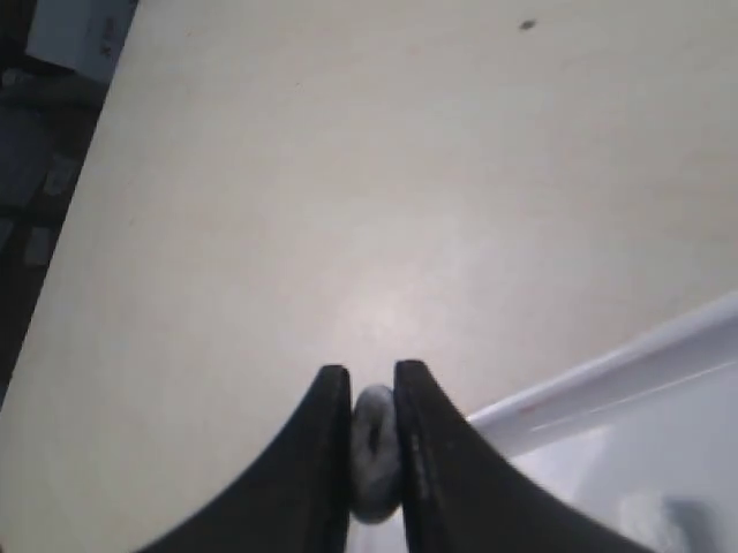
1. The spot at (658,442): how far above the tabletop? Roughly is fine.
about 0 millimeters
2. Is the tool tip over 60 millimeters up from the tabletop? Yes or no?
yes
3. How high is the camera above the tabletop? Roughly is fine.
about 205 millimeters
